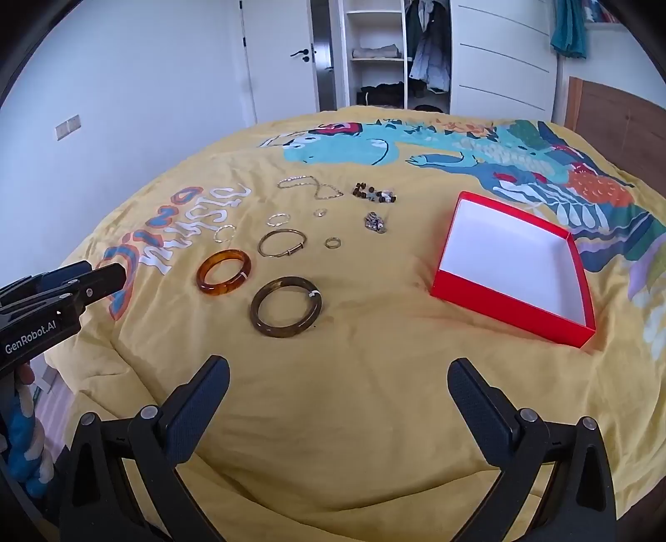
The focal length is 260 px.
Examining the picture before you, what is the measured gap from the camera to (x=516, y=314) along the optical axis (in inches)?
8.33

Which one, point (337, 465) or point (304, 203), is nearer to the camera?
point (337, 465)

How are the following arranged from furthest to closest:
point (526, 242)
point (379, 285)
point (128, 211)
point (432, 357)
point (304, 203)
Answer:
point (128, 211), point (304, 203), point (526, 242), point (379, 285), point (432, 357)

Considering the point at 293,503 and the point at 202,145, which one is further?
the point at 202,145

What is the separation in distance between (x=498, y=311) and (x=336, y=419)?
0.18 meters

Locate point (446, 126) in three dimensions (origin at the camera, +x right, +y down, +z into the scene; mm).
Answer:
(437, -646, 837)

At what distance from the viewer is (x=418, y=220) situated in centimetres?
36.7

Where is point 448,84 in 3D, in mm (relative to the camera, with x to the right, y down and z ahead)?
(669, -1227, 1109)

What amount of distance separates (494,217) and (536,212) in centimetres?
14.2

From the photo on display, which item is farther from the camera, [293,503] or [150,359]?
[150,359]

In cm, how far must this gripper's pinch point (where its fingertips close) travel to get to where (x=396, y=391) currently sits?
9.4

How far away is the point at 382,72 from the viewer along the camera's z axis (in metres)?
1.38

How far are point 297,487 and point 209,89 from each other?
8.109ft

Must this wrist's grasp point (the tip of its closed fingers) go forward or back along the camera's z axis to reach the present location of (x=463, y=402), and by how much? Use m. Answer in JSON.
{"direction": "back", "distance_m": 0.045}

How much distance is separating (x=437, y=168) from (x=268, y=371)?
0.52m

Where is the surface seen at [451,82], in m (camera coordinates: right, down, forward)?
(0.680, -1.225, 1.085)

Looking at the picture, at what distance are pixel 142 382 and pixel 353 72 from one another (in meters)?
1.90

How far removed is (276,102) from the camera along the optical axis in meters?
1.78

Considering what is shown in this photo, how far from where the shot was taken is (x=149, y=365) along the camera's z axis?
0.21 meters

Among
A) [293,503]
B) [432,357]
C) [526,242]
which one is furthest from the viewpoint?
[526,242]

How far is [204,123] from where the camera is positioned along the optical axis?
1594 millimetres

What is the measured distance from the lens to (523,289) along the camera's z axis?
26.0 cm

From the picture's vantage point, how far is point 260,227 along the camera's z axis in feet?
1.27

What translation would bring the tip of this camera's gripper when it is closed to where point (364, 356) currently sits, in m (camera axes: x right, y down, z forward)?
(0.021, 0.026, 0.091)

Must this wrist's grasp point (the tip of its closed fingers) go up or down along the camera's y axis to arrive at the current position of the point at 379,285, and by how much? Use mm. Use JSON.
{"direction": "up", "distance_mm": 36}

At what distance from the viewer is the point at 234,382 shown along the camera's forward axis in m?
0.20

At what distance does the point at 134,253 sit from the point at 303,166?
0.41 metres
